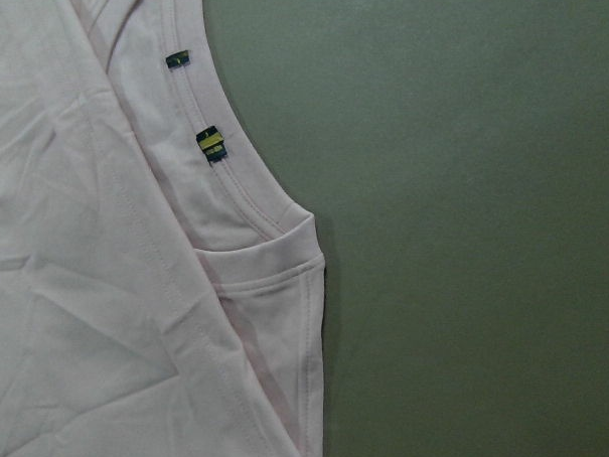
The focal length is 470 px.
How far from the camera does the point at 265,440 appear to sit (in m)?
0.219

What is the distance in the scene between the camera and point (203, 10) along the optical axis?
24.5 centimetres

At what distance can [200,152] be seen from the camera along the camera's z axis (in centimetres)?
23.8

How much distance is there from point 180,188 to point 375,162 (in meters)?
0.100

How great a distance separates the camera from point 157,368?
235 mm

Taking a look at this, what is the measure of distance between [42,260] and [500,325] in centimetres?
23.4

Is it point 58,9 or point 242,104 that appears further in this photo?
point 58,9

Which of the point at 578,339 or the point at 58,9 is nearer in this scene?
the point at 578,339

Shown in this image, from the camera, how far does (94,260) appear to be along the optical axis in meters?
0.245

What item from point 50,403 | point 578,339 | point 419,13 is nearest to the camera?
point 578,339

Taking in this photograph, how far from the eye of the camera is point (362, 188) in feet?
0.732

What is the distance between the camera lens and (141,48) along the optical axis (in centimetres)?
24.9

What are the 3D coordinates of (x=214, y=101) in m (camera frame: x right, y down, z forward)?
(-0.046, -0.065, 0.239)

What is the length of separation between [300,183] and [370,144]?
0.039 metres

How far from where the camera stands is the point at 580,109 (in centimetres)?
20.6

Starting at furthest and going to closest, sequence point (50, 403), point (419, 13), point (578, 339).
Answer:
1. point (50, 403)
2. point (419, 13)
3. point (578, 339)

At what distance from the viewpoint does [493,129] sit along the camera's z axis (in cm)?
21.3

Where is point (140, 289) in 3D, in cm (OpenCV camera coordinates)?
(-8.3, 3.1, 23.7)

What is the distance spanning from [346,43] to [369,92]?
0.090 ft

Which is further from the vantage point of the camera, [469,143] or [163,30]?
[163,30]

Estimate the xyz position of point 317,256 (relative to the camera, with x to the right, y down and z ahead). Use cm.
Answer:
(0.6, 1.3, 22.2)

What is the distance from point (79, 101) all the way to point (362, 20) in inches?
6.14

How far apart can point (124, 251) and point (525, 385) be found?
201 mm
